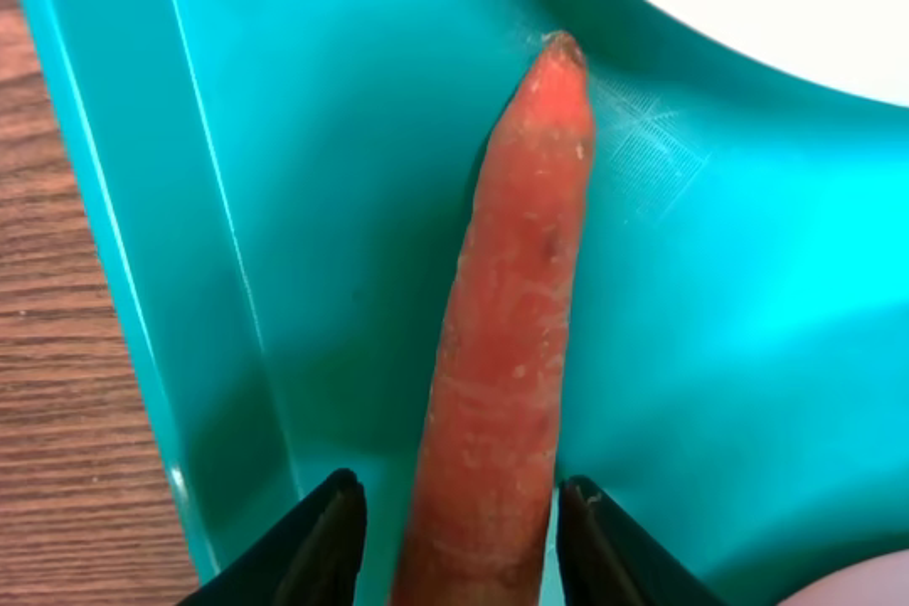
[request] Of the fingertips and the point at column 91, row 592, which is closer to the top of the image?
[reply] The fingertips
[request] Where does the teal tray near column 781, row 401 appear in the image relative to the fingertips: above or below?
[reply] Above
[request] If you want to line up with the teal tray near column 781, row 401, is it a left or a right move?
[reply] Right
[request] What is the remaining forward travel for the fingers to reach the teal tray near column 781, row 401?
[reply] 0.009 meters
